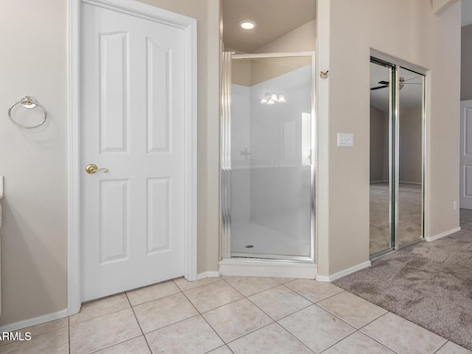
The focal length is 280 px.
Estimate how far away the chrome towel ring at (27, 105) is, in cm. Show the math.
Edges: (7, 113), (48, 113)
Real span ~ 24.5 cm
Apparent span = 48 - 7 = 41 px
Distance from the camera = focal length * real span / apparent span = 280 * 24.5 / 41 = 167.3 cm
